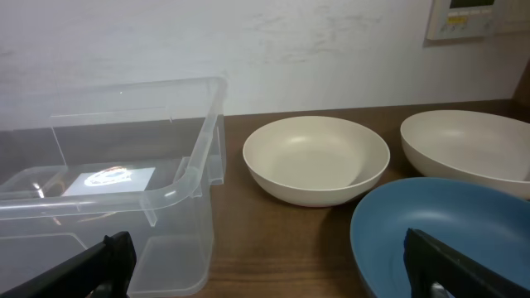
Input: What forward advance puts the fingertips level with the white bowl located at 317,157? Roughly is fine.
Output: Approx. 32 centimeters.
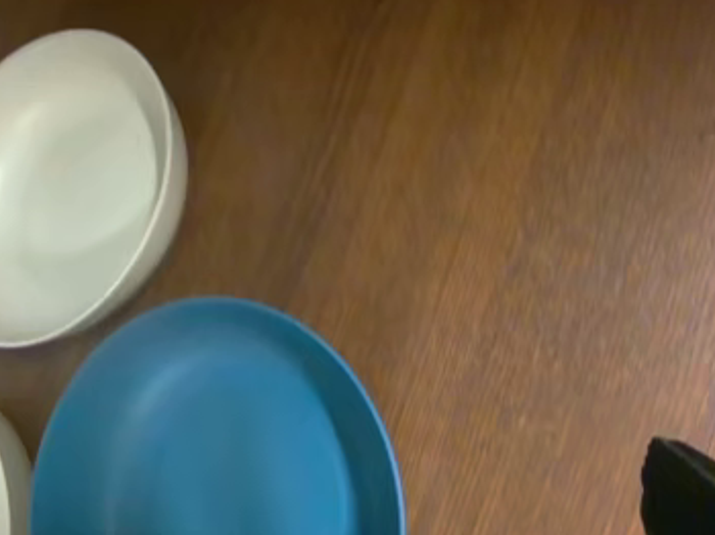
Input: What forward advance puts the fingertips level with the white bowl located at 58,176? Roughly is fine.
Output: Approx. 37 centimeters.
